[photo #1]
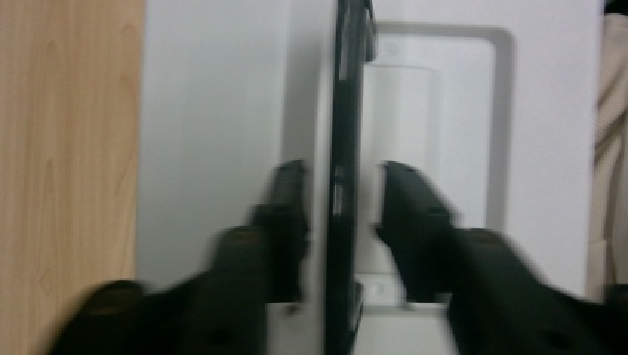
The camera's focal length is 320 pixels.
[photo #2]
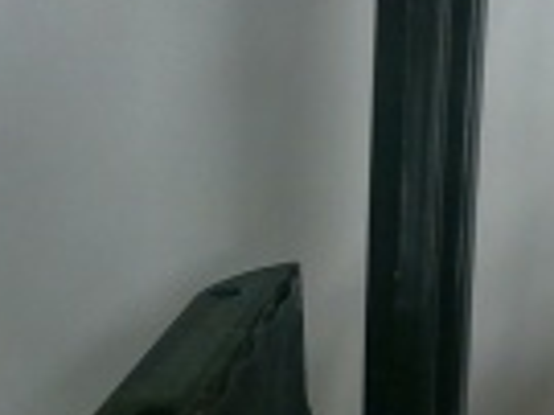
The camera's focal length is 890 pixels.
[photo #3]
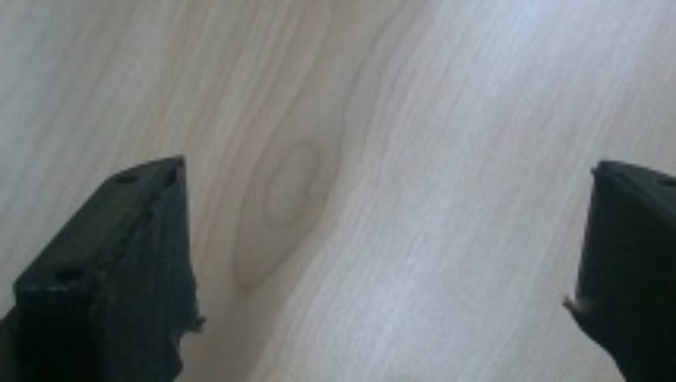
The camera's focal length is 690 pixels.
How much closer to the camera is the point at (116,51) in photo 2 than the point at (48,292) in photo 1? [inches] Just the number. 5.6
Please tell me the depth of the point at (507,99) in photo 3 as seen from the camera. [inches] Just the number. 7.8
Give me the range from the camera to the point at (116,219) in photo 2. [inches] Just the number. 5.0
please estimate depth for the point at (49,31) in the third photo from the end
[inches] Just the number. 10.5
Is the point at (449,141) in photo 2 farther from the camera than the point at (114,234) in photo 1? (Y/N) N
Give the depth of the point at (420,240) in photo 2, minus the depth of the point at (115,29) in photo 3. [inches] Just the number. -4.2
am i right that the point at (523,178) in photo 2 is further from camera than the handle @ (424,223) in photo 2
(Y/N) Y
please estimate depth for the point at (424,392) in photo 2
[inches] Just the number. 3.1
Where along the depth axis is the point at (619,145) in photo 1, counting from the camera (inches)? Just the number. 11.3
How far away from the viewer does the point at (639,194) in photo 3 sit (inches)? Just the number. 3.6
